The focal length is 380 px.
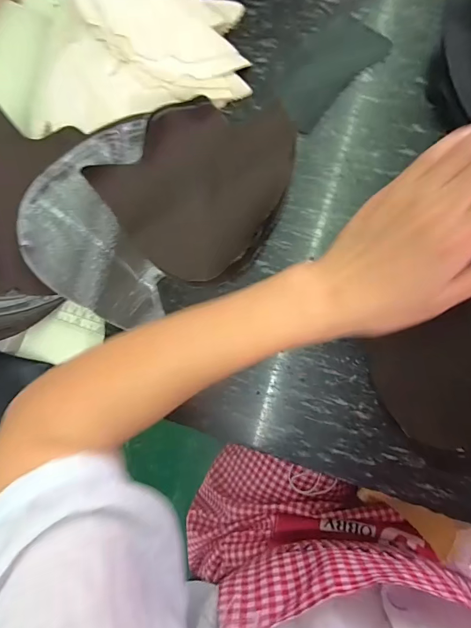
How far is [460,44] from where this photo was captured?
0.265 m

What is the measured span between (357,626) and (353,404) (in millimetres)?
141

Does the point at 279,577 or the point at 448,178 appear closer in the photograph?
the point at 448,178

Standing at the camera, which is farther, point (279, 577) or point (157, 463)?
point (157, 463)

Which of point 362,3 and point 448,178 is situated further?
point 362,3

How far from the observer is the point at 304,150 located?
0.310 m

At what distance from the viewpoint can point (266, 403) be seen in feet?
1.030

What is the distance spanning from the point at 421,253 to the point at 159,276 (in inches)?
8.43

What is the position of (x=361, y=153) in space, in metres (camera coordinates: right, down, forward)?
(0.102, -0.129, 0.301)

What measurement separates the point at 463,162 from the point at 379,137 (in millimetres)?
111

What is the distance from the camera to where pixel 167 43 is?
12.30 inches

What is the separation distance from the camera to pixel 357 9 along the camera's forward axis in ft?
1.003

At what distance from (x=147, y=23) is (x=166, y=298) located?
0.727ft

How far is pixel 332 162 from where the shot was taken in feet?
1.005

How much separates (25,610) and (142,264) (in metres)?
0.242

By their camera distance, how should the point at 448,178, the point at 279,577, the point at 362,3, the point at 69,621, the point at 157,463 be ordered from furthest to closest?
the point at 157,463 > the point at 362,3 > the point at 279,577 > the point at 448,178 > the point at 69,621

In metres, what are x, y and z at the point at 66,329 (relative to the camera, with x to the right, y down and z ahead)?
(-0.164, 0.016, 0.373)

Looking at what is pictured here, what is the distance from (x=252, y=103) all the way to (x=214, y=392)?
0.815 ft

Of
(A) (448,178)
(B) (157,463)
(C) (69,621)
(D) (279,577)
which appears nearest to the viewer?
(C) (69,621)

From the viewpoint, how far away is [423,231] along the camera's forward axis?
203 mm

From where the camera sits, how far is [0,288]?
321mm

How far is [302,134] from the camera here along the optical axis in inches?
12.22

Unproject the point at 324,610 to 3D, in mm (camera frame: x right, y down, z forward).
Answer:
(55, 181, 223)
